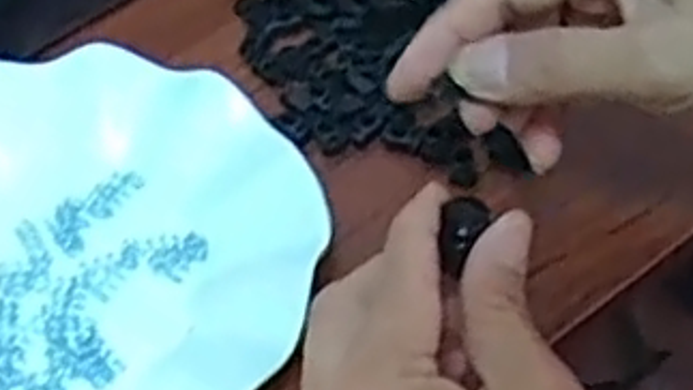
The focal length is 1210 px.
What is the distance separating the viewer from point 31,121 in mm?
456

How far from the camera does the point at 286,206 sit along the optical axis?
0.415 metres

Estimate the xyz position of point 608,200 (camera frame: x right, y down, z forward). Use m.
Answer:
(0.093, 0.002, 0.422)

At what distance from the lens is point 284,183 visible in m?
0.419

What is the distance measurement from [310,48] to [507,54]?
0.460 feet

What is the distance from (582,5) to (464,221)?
0.265 ft

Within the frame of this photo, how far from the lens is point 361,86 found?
46.3cm

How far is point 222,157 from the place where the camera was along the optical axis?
436 millimetres

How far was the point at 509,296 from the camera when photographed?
32.9cm

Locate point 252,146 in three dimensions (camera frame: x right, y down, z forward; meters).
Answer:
(-0.033, -0.017, 0.433)

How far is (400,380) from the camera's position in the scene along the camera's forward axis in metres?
0.296

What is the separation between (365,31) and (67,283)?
0.151 m

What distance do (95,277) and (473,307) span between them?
15.3 centimetres

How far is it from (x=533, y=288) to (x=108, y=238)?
14.9 cm

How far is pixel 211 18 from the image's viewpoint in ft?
1.630

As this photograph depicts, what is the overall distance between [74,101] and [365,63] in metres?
0.110

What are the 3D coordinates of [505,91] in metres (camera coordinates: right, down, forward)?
(0.047, -0.031, 0.355)

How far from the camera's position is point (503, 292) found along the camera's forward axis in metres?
0.329
